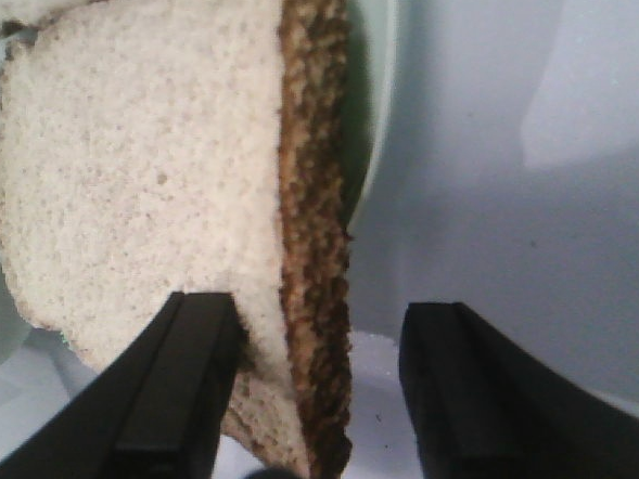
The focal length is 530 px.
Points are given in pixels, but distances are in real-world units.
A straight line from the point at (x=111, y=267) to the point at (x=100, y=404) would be three inches long.
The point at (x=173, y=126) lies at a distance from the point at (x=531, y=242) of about three inches.
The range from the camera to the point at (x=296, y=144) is four inches.
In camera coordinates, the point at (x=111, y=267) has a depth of six inches.
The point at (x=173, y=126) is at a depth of five inches.
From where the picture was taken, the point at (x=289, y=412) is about four inches away.
